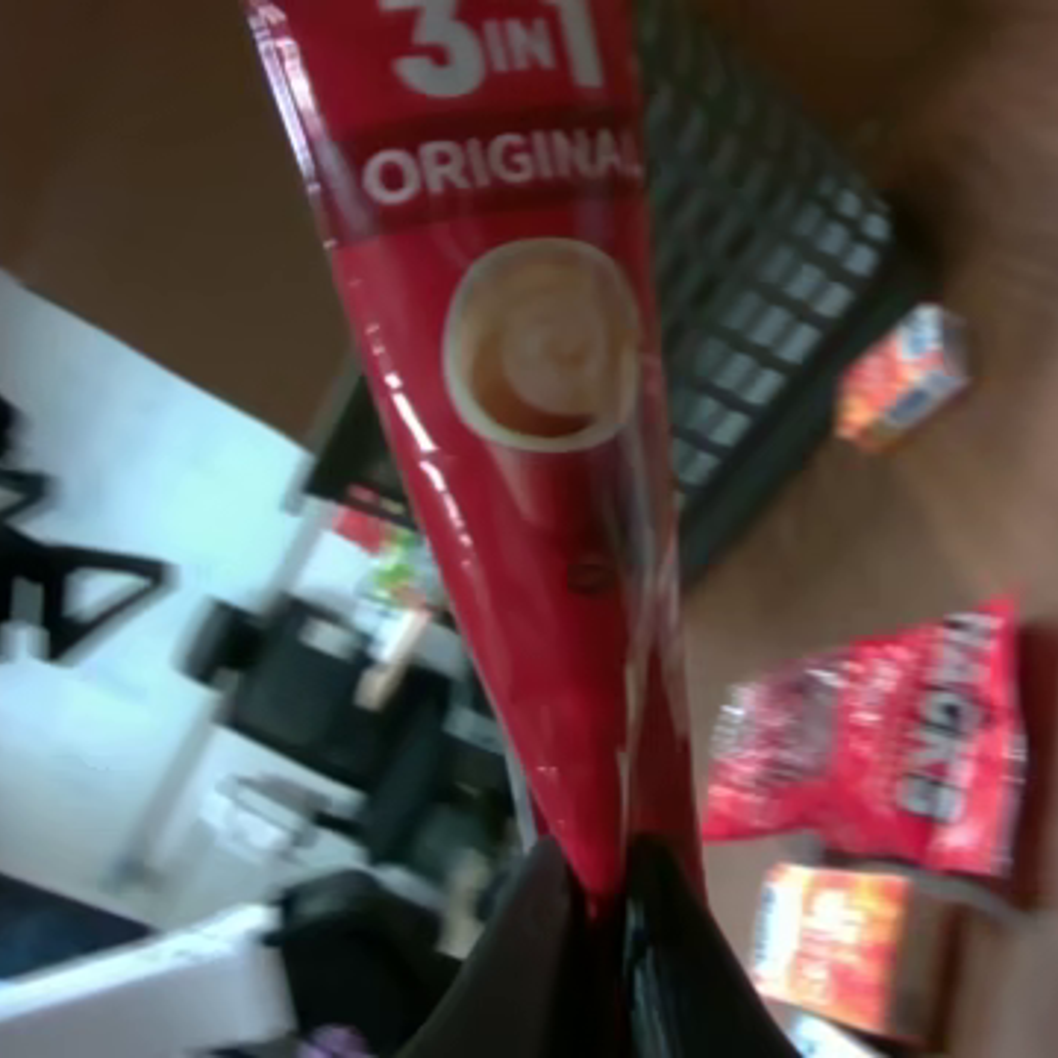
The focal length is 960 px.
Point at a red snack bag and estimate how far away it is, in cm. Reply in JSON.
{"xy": [903, 789], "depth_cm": 35.1}
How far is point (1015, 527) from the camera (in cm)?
41.2
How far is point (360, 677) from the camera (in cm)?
268.0
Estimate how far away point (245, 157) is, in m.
0.837
